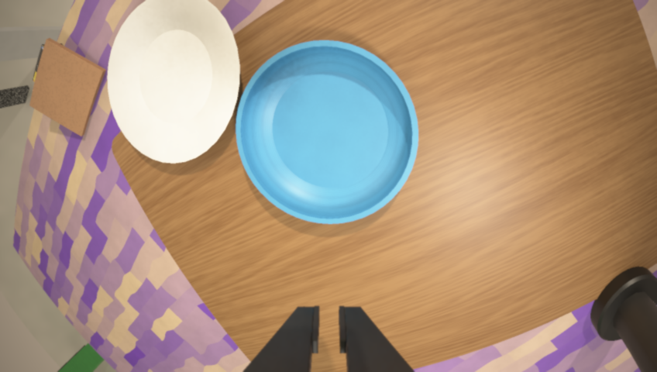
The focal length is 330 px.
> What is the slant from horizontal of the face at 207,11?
23°
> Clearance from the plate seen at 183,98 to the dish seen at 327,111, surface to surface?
0.7 cm
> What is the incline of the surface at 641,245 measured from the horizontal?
0°
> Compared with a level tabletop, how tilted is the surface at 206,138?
23°
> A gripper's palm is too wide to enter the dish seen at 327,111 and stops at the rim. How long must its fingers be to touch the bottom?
2.2 cm
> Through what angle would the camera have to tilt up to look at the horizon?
68°
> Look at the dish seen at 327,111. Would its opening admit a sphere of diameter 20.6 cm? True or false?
false
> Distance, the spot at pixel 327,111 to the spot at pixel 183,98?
13.4 cm
